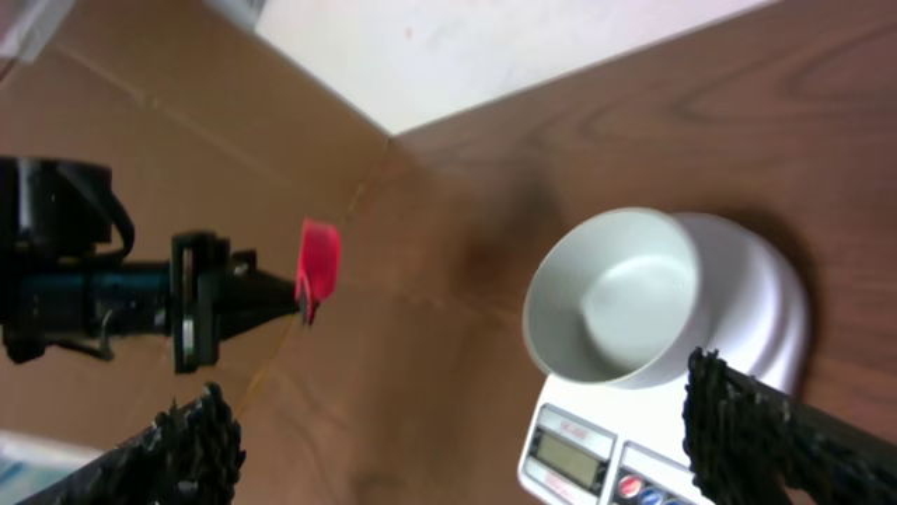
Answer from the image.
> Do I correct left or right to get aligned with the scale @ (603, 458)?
Pretty sure it's right.
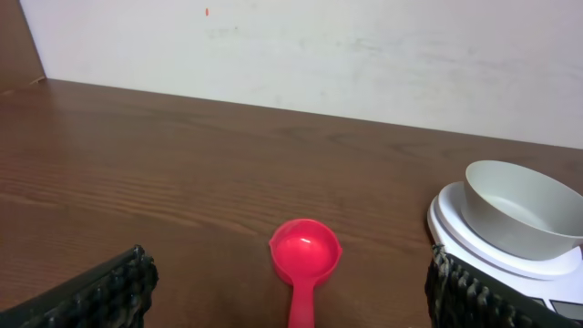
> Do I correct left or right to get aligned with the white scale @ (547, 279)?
Pretty sure it's right.
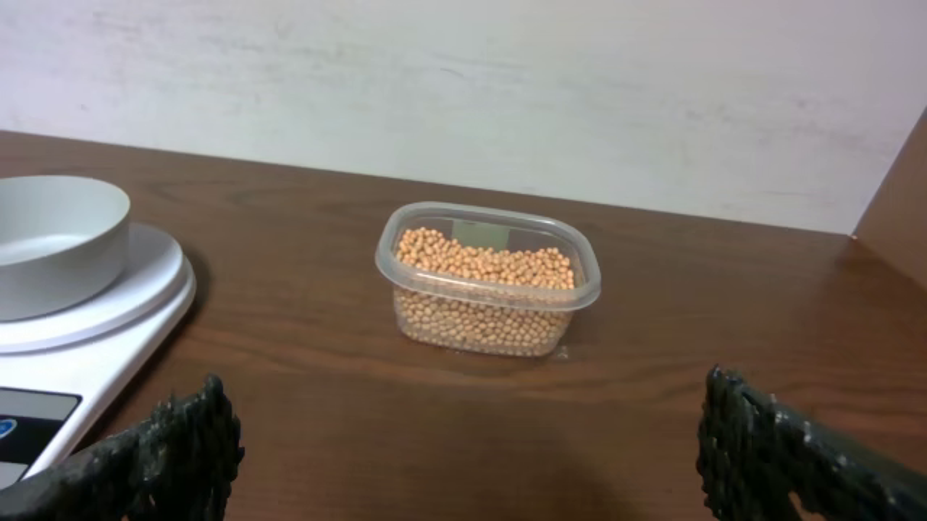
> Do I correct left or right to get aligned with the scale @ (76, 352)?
Pretty sure it's left.
